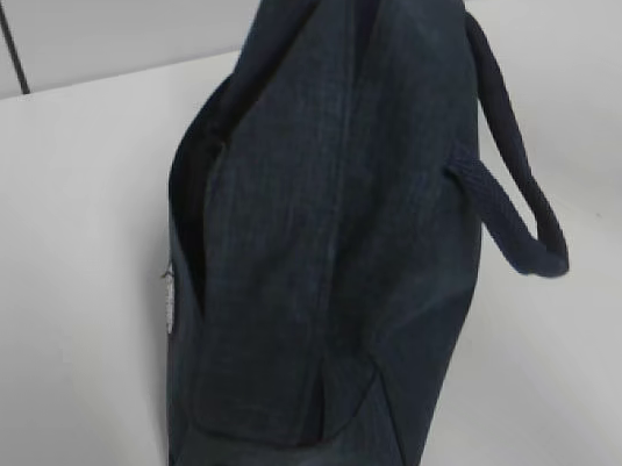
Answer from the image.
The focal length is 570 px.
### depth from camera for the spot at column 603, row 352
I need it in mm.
About 387 mm.

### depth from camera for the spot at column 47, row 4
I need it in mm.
About 437 mm.

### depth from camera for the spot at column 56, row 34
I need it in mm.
About 459 mm.

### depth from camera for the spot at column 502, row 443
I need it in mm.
About 342 mm.

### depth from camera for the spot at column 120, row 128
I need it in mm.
About 484 mm.

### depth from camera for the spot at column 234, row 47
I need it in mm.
About 558 mm.

